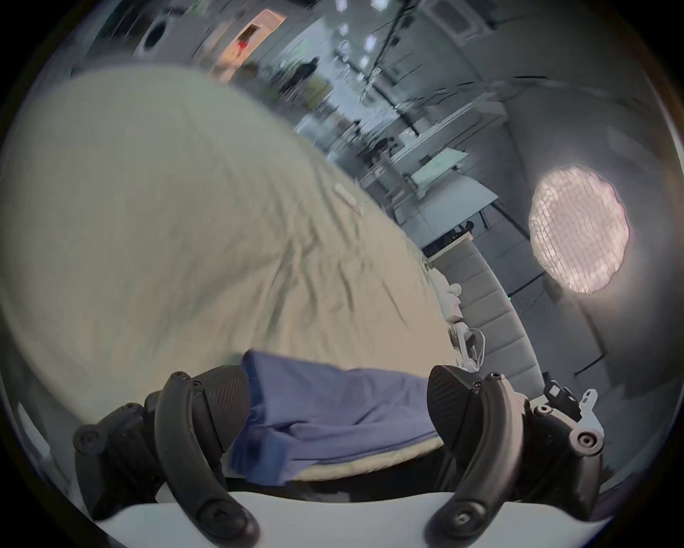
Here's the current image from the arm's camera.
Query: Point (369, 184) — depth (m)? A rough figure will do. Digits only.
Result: 3.72
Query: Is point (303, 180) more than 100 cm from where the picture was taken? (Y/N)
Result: N
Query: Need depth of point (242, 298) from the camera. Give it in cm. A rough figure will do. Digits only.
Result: 19
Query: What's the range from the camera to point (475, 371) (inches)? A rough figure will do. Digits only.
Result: 28
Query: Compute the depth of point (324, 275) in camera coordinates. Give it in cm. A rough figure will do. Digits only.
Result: 32
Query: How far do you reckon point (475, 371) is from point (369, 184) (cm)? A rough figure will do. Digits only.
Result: 373
